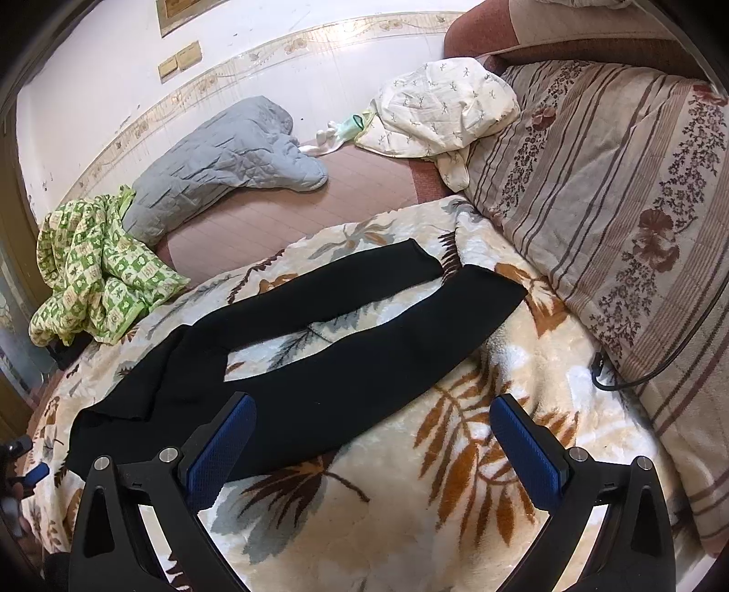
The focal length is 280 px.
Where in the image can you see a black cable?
[644, 381]

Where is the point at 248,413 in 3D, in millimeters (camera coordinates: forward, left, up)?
(103, 51, -41)

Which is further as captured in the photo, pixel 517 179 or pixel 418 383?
pixel 517 179

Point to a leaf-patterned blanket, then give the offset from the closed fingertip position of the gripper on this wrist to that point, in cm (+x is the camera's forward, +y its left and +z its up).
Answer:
(455,455), offset (3.2, -5.4, -5.6)

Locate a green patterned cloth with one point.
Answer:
[95,268]

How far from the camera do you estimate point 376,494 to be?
0.164m

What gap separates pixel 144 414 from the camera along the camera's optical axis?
0.809 ft

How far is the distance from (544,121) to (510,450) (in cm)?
43.3

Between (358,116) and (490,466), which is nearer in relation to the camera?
(490,466)

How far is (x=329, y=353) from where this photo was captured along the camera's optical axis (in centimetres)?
27.2

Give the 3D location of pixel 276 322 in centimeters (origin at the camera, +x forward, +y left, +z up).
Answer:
(33.3, 11.7, -1.0)

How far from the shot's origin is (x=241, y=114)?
509mm

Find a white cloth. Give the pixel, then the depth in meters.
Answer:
[437,109], 0.438 meters

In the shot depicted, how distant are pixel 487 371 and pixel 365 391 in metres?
0.099

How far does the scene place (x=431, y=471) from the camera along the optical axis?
0.167m

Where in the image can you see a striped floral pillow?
[615, 205]

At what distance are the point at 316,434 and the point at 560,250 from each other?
314 mm

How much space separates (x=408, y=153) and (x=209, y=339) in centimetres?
51.5

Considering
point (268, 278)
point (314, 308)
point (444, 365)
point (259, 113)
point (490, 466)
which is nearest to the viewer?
point (490, 466)

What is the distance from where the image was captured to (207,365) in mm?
309

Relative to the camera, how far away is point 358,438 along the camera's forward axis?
0.204 meters

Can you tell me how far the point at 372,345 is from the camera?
26.1 cm
